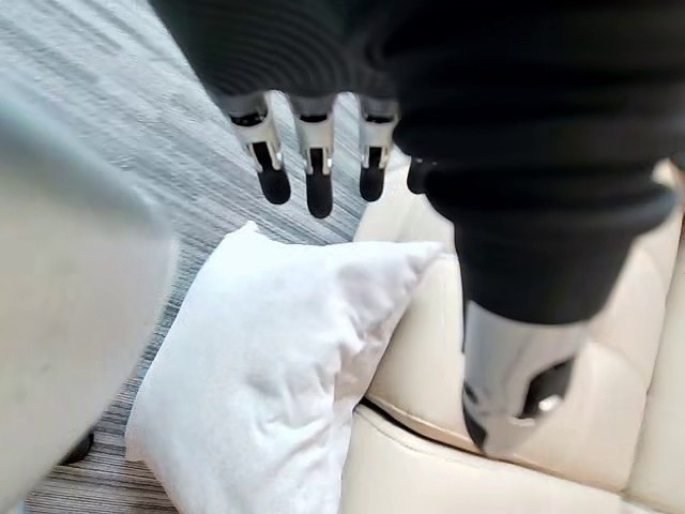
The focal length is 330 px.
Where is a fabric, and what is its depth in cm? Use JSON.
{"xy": [260, 374], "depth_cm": 30.8}
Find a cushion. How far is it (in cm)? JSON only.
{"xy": [585, 443], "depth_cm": 44.1}
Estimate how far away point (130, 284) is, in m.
0.191
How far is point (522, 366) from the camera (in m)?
0.075
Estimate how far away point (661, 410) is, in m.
0.607
